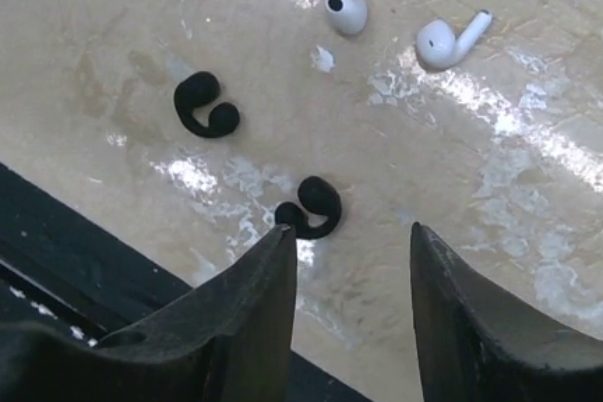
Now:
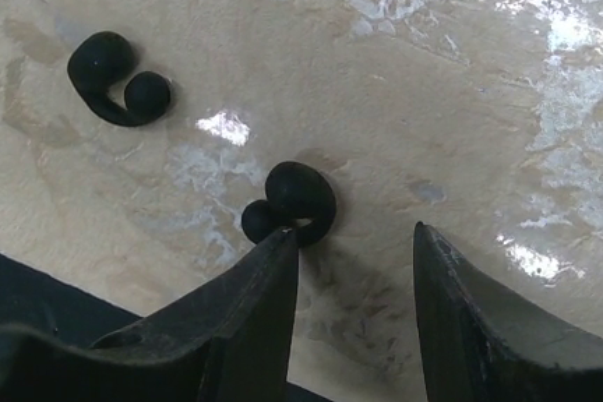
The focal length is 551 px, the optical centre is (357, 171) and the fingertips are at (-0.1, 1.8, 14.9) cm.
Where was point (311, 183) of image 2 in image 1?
[330, 192]
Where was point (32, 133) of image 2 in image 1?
[130, 131]
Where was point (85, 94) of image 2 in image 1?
[181, 110]
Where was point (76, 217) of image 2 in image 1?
[147, 196]
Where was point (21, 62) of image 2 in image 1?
[135, 81]
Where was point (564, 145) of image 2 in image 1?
[497, 197]
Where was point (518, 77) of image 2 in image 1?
[472, 147]
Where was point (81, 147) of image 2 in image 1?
[164, 146]
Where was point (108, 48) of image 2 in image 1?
[207, 82]
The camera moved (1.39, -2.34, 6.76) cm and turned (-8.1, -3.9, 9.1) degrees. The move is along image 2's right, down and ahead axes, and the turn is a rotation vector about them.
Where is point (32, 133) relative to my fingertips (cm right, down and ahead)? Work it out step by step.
Same point in image 1: (130, 131)
Lens distortion: small
Without the rotation = (130, 131) rotated by (8.1, 3.9, -9.1) degrees = (160, 87)
Disparity in x = 160 − 32 = 128 px
Pixels from centre = 160 − 357 = -197 px
Depth = (focal length × move right − pixels from centre × move ahead) / disparity = (551 × 1.39 − (-197) × 6.76) / 128 = (765.89 − (-1331.72)) / 128 = 2097.61 / 128 = 16.4 cm
Right of the camera = (x − centre x) × depth / focal length = (32 − 357) × 16.4 / 551 = -9.7 cm
Down from the camera = (y − centre y) × depth / focal length = (133 − 171) × 16.4 / 551 = -1.1 cm
Offset = (right, down, depth) − fingertips = (-9.7, -1.1, 16.4) − (-0.1, 1.8, 14.9) = (-9.6, -2.9, 1.5) cm
Is that point where the fingertips would close? no
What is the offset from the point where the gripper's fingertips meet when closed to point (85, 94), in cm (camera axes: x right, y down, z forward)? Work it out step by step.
Same point in image 1: (181, 110)
Lens distortion: small
Without the rotation = (181, 110) rotated by (8.1, 3.9, -9.1) degrees = (204, 58)
Disparity in x = 204 − 85 = 119 px
Pixels from centre = 204 − 357 = -153 px
Depth = (focal length × move right − pixels from centre × move ahead) / disparity = (551 × 1.39 − (-153) × 6.76) / 119 = (765.89 − (-1034.28)) / 119 = 1800.17 / 119 = 15.1 cm
Right of the camera = (x − centre x) × depth / focal length = (85 − 357) × 15.1 / 551 = -7.5 cm
Down from the camera = (y − centre y) × depth / focal length = (94 − 171) × 15.1 / 551 = -2.1 cm
Offset = (right, down, depth) − fingertips = (-7.5, -2.1, 15.1) − (-0.1, 1.8, 14.9) = (-7.4, -3.9, 0.2) cm
Is that point where the fingertips would close? no
